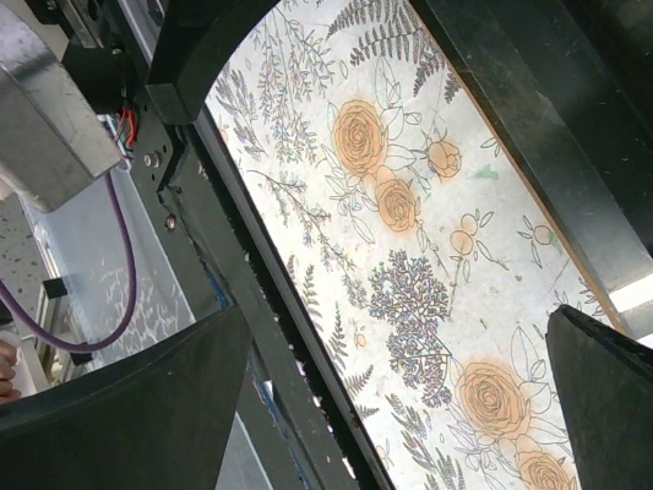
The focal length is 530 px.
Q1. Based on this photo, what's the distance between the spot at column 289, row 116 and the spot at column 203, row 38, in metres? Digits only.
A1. 0.133

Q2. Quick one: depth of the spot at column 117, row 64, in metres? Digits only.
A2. 0.453

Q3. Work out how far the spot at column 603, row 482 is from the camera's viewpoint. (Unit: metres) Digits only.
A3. 0.100

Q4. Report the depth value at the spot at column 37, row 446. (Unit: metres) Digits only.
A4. 0.069

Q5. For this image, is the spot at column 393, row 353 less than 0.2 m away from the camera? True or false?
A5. False.

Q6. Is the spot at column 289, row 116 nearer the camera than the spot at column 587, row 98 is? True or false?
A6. False.

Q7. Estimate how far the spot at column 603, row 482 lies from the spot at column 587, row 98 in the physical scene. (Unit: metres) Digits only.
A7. 0.106

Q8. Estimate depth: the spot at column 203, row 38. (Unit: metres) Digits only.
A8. 0.187

